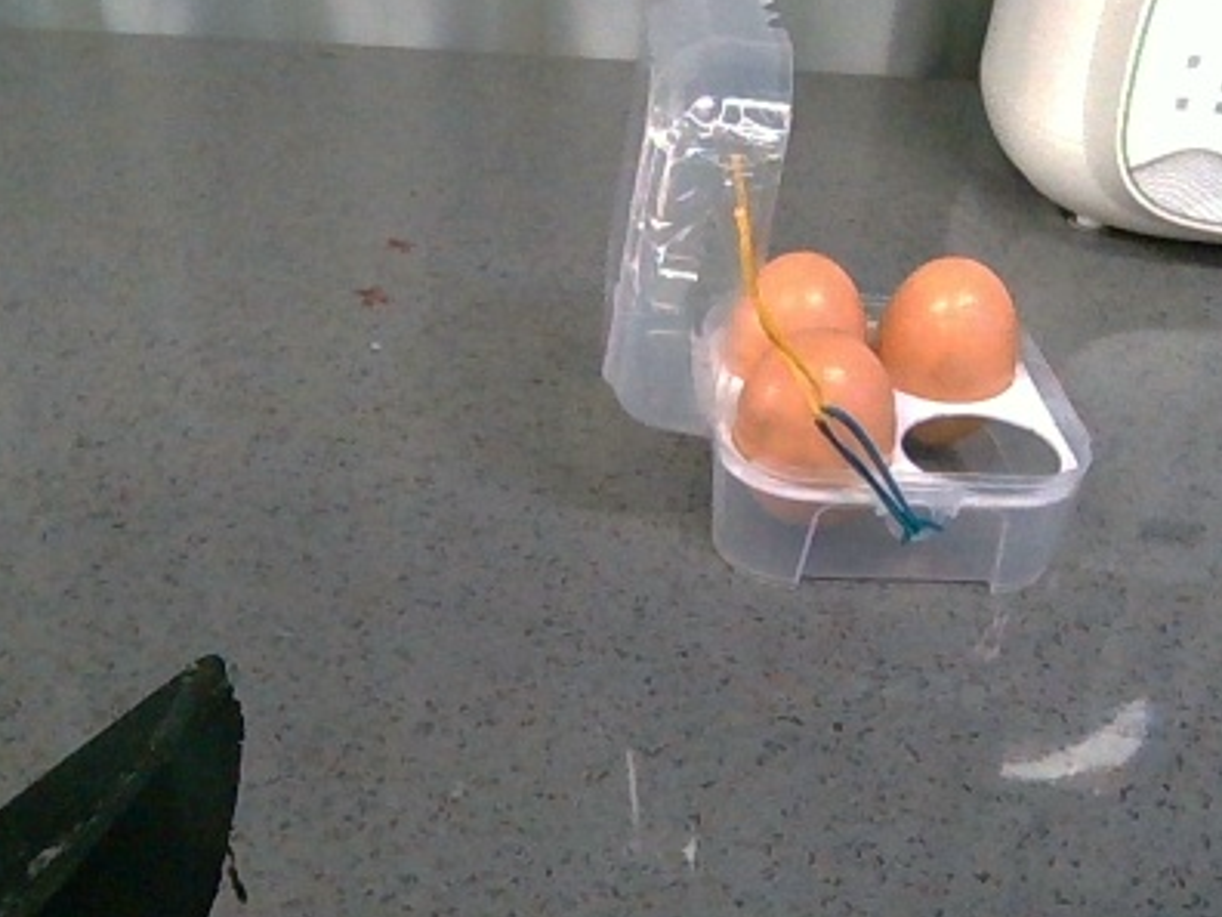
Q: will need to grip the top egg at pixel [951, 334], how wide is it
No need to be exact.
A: The top egg at pixel [951, 334]: about 4 centimeters.
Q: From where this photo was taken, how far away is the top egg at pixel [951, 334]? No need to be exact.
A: Roughly 35 centimeters.
